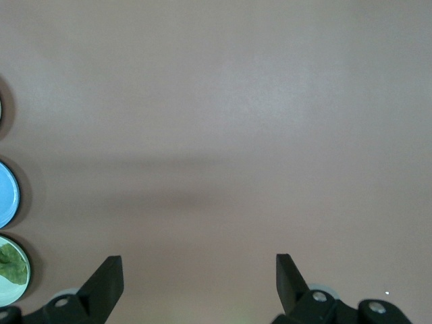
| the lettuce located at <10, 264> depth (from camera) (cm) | 65.6 |
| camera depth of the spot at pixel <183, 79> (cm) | 58.9 |
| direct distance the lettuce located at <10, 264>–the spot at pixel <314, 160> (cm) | 79.9 |
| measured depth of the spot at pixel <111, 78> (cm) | 59.2 |
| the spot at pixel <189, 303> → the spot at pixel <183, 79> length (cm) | 56.3 |
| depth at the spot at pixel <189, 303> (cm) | 67.7 |
